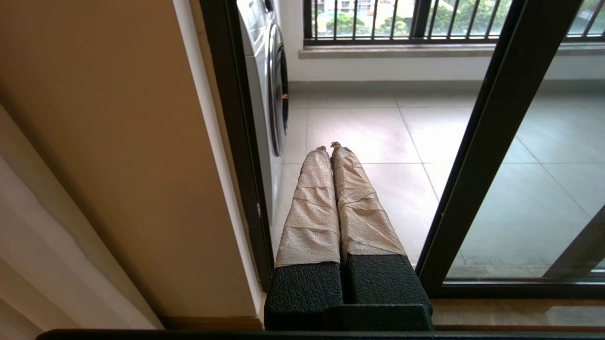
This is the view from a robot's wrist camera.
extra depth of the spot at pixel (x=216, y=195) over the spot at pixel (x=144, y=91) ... 14.5 centimeters.
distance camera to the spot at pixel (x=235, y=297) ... 88.5 centimeters.
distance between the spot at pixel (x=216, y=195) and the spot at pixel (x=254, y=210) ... 17.8 centimeters.
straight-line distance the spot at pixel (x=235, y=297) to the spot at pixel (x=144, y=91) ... 63.8 centimeters.
